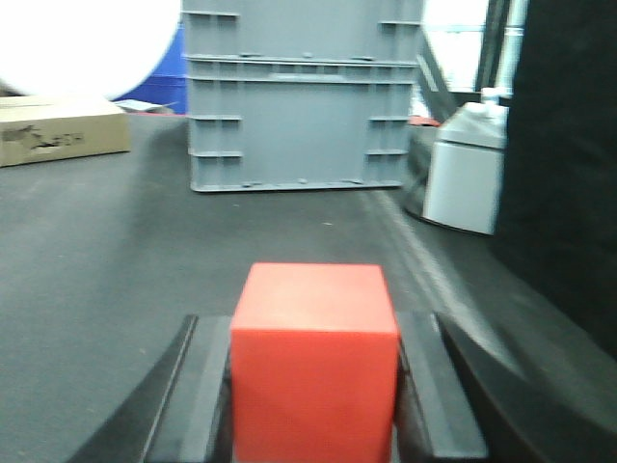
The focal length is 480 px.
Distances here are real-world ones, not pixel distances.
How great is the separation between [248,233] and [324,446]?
61.6 centimetres

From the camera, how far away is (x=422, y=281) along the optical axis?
0.608 m

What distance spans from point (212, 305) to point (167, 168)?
483 millimetres

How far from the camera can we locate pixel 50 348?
46.2 centimetres

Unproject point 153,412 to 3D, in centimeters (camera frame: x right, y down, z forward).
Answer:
(-2.5, 3.2, 7.7)

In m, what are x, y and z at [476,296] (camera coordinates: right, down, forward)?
(0.205, 0.098, 0.581)

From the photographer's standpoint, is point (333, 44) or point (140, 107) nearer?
point (333, 44)

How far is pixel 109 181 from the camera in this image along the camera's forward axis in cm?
87.1

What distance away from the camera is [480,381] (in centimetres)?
8.1

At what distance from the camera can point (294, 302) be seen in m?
0.099

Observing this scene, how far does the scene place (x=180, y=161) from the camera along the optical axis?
0.988 meters

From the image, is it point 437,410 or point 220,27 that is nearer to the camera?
point 437,410

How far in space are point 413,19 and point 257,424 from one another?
80.1 centimetres

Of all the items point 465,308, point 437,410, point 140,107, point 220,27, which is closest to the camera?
point 437,410

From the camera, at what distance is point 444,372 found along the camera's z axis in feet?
0.293

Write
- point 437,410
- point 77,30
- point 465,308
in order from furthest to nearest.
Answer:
point 77,30 → point 465,308 → point 437,410

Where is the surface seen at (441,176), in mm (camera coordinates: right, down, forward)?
(202, -61, 725)

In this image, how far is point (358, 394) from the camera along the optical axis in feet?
0.309

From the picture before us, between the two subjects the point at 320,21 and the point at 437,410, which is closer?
the point at 437,410

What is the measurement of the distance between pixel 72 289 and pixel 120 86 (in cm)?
86.5

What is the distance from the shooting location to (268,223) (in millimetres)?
743

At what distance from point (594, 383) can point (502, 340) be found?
8.8 centimetres

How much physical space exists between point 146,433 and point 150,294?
51.2cm
